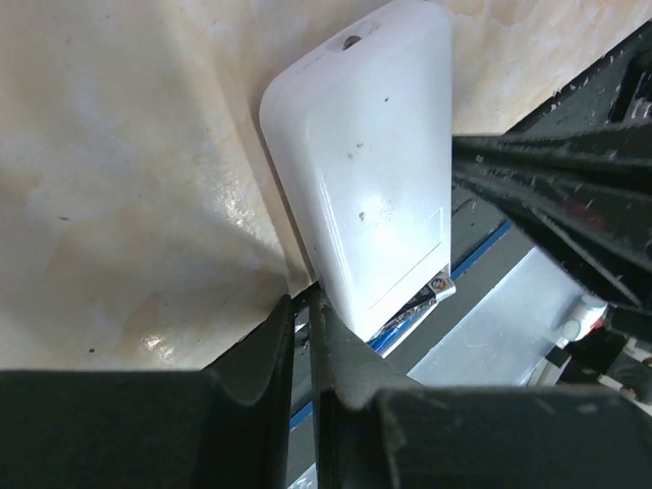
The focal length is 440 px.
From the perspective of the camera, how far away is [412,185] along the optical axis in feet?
0.426

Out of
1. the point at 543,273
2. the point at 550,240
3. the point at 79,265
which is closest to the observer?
the point at 79,265

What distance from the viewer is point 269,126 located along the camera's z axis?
97 mm

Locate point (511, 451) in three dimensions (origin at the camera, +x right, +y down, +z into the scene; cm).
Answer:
(1.3, 1.4, 3.1)

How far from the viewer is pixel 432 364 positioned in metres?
0.287

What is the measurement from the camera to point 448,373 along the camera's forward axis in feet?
1.069

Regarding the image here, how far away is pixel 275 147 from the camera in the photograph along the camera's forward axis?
10.1cm

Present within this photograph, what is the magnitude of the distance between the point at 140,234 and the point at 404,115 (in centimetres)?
7.0

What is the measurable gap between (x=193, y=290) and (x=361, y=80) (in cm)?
6.8

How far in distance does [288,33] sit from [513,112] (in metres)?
0.133

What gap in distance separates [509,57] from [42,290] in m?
0.169

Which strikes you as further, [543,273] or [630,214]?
[543,273]

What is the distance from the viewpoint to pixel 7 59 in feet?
0.209

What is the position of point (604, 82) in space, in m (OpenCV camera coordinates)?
(0.152, -0.089, 0.247)

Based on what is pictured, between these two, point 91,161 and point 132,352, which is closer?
point 91,161

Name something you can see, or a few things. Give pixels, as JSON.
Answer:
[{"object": "silver cap", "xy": [437, 288]}]

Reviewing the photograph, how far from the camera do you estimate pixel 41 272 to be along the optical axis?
3.32 inches

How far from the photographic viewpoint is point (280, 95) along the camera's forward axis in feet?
0.305
